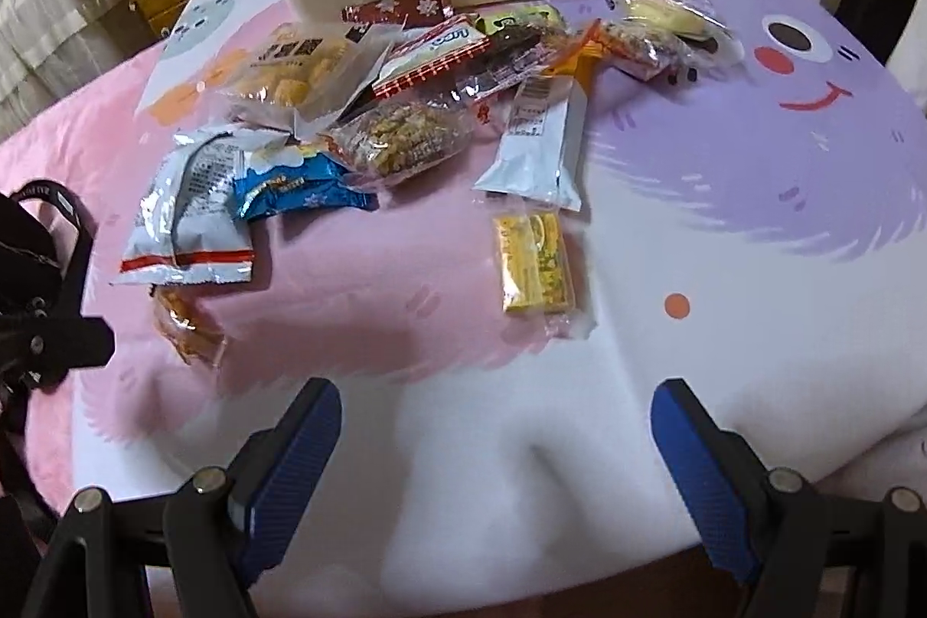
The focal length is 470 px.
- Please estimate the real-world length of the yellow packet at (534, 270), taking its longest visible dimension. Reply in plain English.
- I'd say 0.043 m.
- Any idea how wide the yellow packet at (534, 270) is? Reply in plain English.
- 0.028 m wide.
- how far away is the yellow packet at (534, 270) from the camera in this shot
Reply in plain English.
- Its depth is about 0.191 m.
